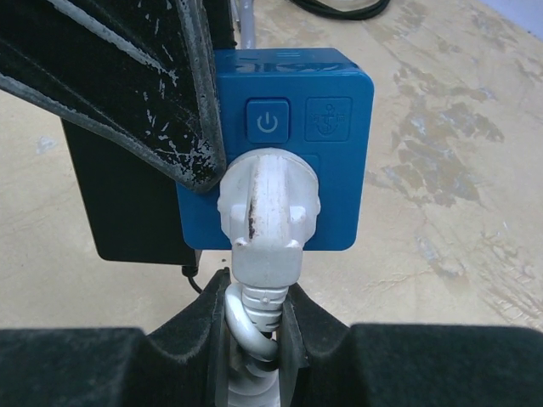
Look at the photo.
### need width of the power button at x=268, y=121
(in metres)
0.012 m.

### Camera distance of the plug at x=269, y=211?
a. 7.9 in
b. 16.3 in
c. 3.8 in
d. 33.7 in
c

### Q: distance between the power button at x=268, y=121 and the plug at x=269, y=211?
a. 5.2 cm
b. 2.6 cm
b

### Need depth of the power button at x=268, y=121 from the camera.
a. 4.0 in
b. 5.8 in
a

